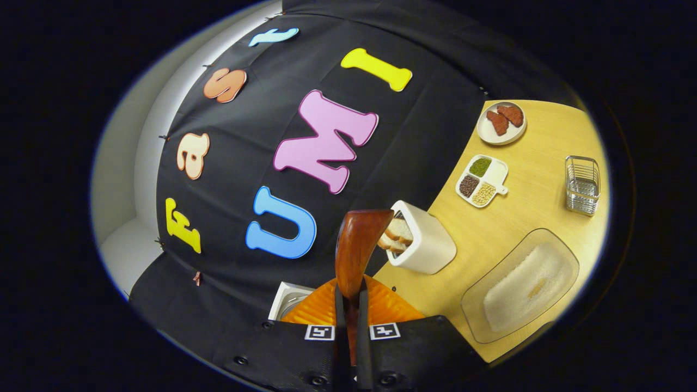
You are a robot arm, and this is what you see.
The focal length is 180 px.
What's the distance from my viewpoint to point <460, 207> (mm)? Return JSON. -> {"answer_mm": 462}
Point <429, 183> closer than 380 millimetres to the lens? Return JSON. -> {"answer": false}
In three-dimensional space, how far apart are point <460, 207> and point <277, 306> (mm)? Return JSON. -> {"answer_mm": 599}
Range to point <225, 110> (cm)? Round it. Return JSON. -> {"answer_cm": 51}
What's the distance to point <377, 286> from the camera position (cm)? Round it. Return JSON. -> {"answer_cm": 11}
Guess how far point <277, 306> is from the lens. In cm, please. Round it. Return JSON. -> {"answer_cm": 32}
